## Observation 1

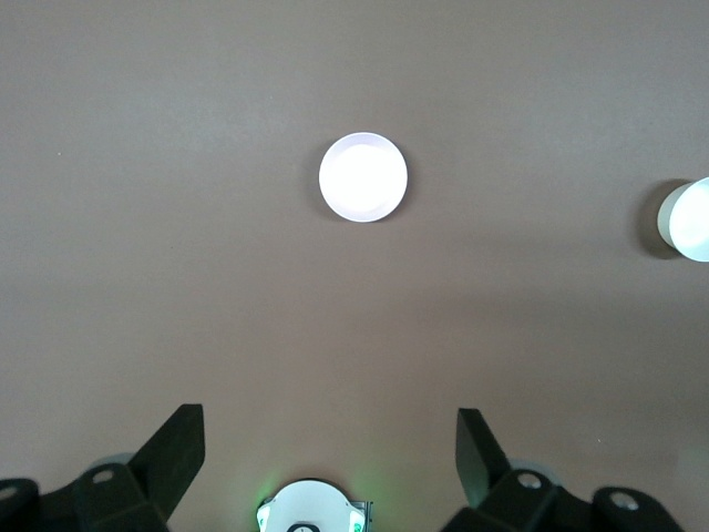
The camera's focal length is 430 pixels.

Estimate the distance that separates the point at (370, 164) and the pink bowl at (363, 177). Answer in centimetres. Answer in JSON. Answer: {"estimate_cm": 2.1}
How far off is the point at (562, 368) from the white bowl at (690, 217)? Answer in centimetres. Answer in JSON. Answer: {"estimate_cm": 28.3}
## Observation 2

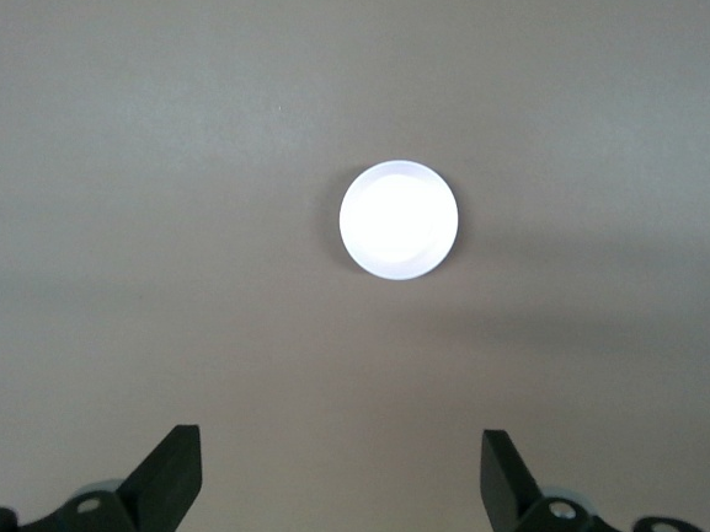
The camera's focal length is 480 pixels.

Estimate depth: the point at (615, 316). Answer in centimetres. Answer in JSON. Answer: {"estimate_cm": 53.1}
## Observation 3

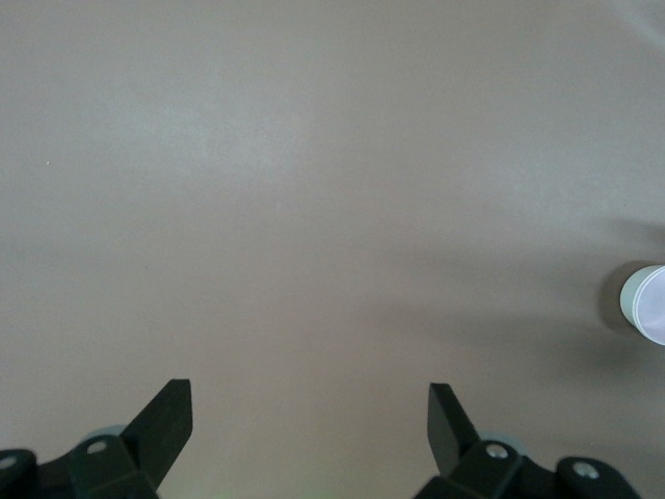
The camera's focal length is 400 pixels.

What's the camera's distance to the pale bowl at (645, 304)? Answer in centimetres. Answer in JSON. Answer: {"estimate_cm": 56.9}
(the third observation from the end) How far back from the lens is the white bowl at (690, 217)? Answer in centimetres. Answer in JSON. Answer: {"estimate_cm": 59.1}
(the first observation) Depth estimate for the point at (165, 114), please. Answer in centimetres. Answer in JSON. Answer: {"estimate_cm": 61.6}
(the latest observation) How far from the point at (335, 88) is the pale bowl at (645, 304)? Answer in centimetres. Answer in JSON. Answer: {"estimate_cm": 53.9}
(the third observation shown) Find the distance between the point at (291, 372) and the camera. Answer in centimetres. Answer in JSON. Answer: {"estimate_cm": 64.0}
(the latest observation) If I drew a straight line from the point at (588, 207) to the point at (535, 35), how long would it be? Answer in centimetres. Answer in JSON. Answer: {"estimate_cm": 25.7}
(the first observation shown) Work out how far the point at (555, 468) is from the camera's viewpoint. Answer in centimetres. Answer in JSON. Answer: {"estimate_cm": 72.5}
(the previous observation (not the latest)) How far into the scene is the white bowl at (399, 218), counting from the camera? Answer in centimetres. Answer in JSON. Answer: {"estimate_cm": 52.1}
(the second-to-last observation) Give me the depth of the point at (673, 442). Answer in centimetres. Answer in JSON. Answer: {"estimate_cm": 55.2}
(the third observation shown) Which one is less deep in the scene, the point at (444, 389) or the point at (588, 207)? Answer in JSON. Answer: {"estimate": "point at (444, 389)"}
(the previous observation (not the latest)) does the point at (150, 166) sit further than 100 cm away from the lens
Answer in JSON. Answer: {"estimate": false}
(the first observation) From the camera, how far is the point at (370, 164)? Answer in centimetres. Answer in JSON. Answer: {"estimate_cm": 61.8}
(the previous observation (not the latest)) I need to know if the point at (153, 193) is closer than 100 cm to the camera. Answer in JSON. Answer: {"estimate": true}
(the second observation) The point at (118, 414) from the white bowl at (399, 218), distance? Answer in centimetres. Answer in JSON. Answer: {"estimate_cm": 42.3}
